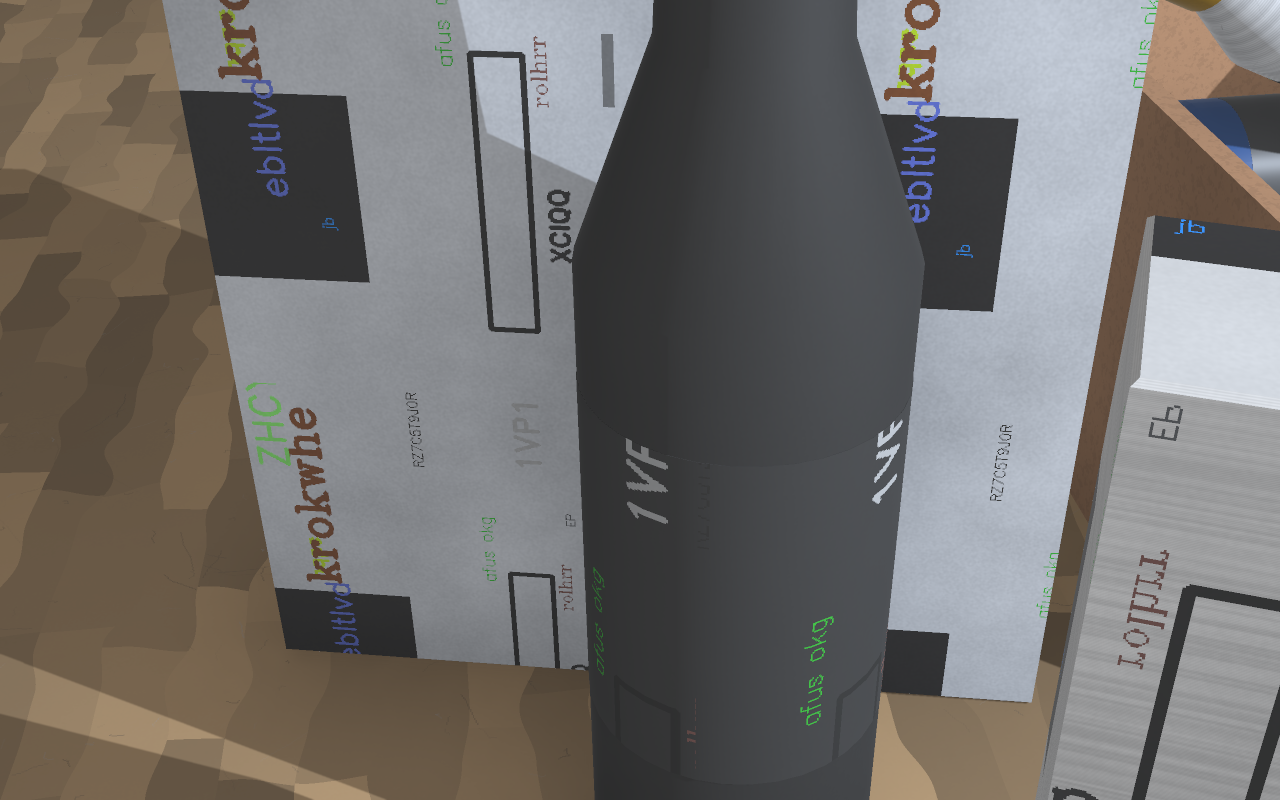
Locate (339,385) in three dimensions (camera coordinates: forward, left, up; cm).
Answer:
(33.4, 6.6, 0.3)

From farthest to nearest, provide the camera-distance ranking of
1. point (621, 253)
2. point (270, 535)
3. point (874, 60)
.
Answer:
point (270, 535) → point (874, 60) → point (621, 253)

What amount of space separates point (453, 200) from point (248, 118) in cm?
4.3

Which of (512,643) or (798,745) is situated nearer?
(798,745)

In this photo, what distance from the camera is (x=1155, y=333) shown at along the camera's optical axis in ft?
0.513

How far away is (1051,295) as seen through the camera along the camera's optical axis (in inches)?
11.88

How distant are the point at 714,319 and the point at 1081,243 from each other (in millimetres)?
96

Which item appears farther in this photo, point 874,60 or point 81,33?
point 81,33

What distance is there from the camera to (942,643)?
355 millimetres

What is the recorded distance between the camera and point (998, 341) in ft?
1.013

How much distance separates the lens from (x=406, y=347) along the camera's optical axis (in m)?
0.326

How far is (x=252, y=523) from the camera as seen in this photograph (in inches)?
16.69

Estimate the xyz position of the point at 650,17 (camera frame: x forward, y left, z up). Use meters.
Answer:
(0.280, -0.002, 0.070)

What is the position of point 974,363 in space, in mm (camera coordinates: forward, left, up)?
(312, -68, 7)

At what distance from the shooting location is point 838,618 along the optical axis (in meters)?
0.274

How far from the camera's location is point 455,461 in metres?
0.342

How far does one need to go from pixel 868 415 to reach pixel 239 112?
0.455ft

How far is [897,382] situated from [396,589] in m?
0.157

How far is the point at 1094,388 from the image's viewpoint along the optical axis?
0.407 metres

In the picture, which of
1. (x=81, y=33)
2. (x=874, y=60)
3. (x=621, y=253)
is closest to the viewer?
(x=621, y=253)

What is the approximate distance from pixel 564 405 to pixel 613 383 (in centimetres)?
7.8

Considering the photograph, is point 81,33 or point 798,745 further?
point 81,33

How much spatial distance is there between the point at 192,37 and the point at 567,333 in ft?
0.307
